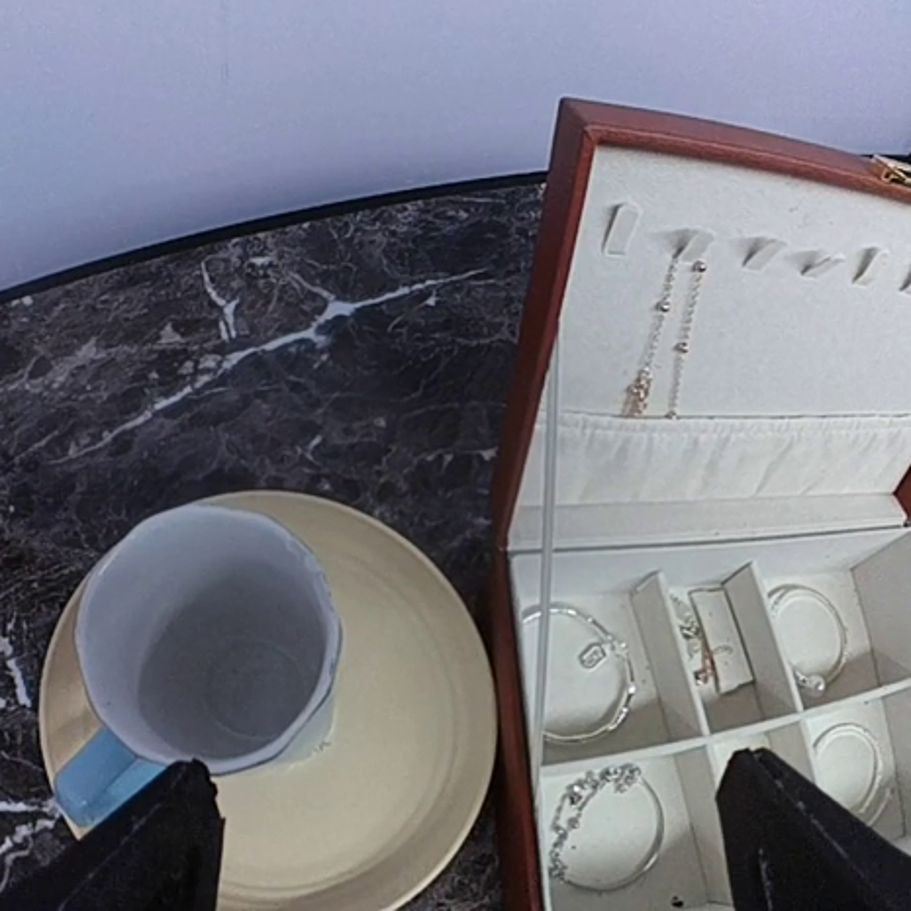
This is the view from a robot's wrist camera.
If the camera pans steadily, which direction, right or left, makes the box near [776, 328] drop out of view soonest?
Answer: left
To hold on to the box near [776, 328] for as long as possible while panning, which way should the camera go, right or left?
Answer: right
From the camera's point of view, which way should the gripper move to get away from the mug near [206, 627], right or left?
Answer: right
